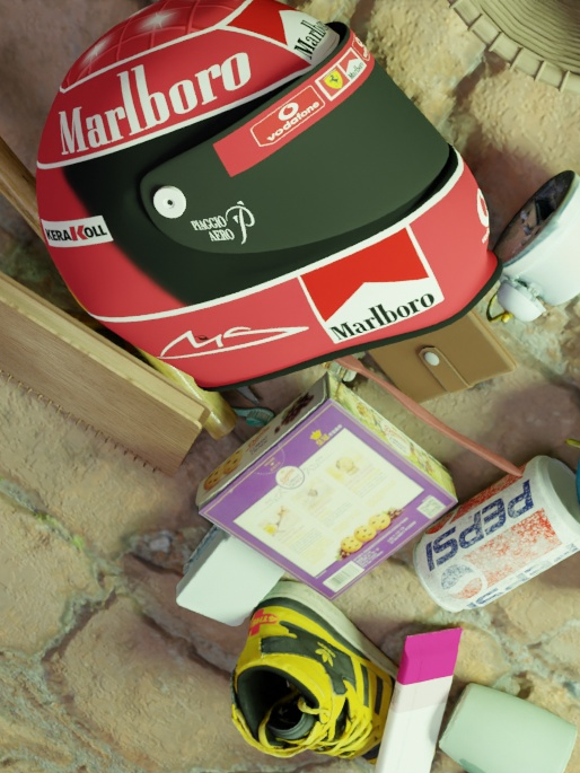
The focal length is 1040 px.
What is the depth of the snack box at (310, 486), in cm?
80.7
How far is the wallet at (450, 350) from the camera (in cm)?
76.1
